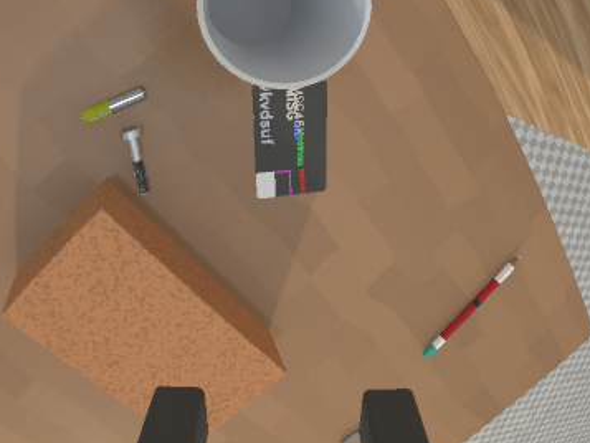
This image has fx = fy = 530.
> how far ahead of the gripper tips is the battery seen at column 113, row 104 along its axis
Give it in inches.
10.3 in.
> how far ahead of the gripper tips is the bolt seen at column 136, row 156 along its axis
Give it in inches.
10.5 in.
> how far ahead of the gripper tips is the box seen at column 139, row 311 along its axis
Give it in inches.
8.9 in.
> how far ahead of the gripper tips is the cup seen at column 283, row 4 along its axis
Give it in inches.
11.5 in.
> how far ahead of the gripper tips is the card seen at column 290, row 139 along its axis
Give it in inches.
12.0 in.
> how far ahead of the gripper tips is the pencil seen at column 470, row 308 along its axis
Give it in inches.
14.2 in.
